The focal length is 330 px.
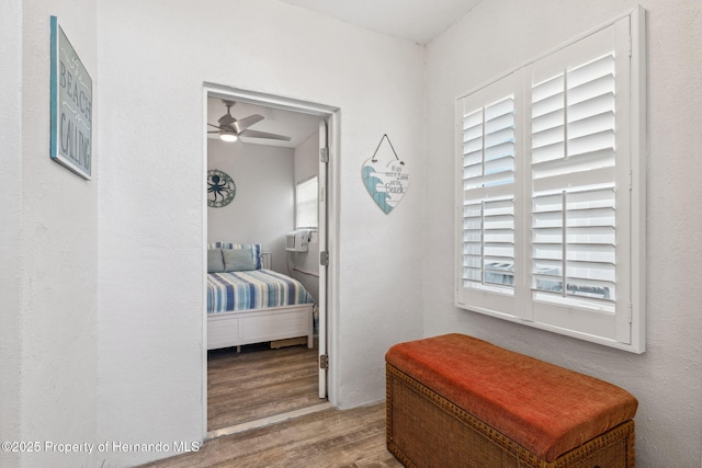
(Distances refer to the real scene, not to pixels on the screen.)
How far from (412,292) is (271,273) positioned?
96.2 inches

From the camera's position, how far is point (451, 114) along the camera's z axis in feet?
7.63

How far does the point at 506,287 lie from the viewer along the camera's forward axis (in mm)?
1868

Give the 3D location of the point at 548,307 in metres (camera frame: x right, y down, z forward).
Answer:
(0.97, 0.36, 1.63)

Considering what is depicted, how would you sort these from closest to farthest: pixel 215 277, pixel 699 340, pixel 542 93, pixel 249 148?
pixel 699 340 < pixel 542 93 < pixel 215 277 < pixel 249 148

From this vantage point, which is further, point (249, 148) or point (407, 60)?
point (249, 148)

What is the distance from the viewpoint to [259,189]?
5.75 metres

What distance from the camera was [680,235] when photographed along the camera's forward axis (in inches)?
49.9

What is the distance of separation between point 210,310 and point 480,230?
2.57 meters

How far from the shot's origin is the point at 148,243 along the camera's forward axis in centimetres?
178

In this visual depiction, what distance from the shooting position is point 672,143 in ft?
4.25

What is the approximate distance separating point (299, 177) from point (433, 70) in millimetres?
3595

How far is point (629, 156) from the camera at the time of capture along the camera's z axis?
1356 millimetres

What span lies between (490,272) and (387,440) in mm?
1108

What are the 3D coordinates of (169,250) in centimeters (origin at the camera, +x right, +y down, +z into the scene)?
(-100, 9, 183)

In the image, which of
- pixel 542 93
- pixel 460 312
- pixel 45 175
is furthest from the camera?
pixel 460 312

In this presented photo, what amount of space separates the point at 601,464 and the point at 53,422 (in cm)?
184

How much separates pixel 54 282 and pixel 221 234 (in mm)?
4555

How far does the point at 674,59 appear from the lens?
4.24 ft

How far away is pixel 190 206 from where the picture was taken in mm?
1883

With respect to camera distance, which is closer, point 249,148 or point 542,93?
point 542,93

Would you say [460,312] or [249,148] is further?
[249,148]

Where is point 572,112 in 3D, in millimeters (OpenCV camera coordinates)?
(1016, -559, 1530)
